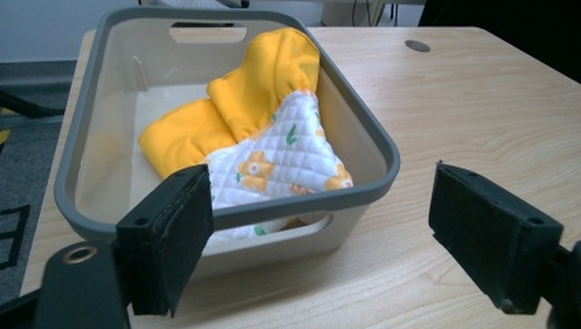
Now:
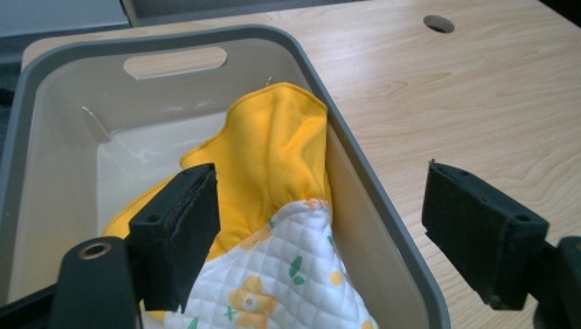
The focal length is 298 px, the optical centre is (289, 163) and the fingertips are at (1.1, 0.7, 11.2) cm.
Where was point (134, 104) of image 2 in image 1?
[172, 64]
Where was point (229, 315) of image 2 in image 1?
[237, 178]
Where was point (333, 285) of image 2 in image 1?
[317, 136]
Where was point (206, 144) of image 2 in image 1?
[228, 76]
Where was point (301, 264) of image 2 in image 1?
[295, 129]
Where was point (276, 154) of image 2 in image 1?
[282, 63]
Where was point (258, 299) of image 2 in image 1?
[261, 165]
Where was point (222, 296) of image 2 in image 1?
[233, 168]
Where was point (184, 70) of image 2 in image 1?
[213, 42]
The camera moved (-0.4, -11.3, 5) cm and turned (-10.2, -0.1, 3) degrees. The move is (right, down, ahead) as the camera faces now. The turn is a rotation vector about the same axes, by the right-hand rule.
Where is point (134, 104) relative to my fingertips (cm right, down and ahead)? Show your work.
Same point in image 1: (172, 64)
Lens distortion: small
Without the rotation = (172, 64) rotated by (10.2, 0.1, -3) degrees = (157, 8)
Shift in y = 8 − 104 = -96 px
Pixels from centre = 8 − 163 = -155 px
Depth = (focal length × move down − pixels from centre × move ahead) / shift = (298 × (-11.3) − (-155) × 5) / (-96) = (-3367.4 − (-775)) / (-96) = -2592.4 / (-96) = 27.0 cm
Right of the camera = (x − centre x) × depth / focal length = (134 − 289) × 27.0 / 298 = -14.0 cm
Down from the camera = (y − centre y) × depth / focal length = (104 − 163) × 27.0 / 298 = -5.3 cm
From the fingertips = (right, down, depth) − fingertips = (-14.0, -5.3, 27.0) − (1.1, 0.7, 11.2) = (-15.1, -6.0, 15.8) cm
Would the fingertips close on that exact spot? no
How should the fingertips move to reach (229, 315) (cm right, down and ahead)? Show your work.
Same point in image 1: (237, 178)
Lens distortion: small
Without the rotation = (237, 178) rotated by (10.2, 0.1, -3) degrees = (237, 127)
Shift in y = 127 − 315 = -188 px
Pixels from centre = 127 − 163 = -36 px
Depth = (focal length × move down − pixels from centre × move ahead) / shift = (298 × (-11.3) − (-36) × 5) / (-188) = (-3367.4 − (-180)) / (-188) = -3187.4 / (-188) = 17.0 cm
Right of the camera = (x − centre x) × depth / focal length = (229 − 289) × 17.0 / 298 = -3.4 cm
Down from the camera = (y − centre y) × depth / focal length = (315 − 163) × 17.0 / 298 = 8.7 cm
From the fingertips = (right, down, depth) − fingertips = (-3.4, 8.7, 17.0) − (1.1, 0.7, 11.2) = (-4.5, 8.0, 5.8) cm
Would the fingertips close on that exact spot? no
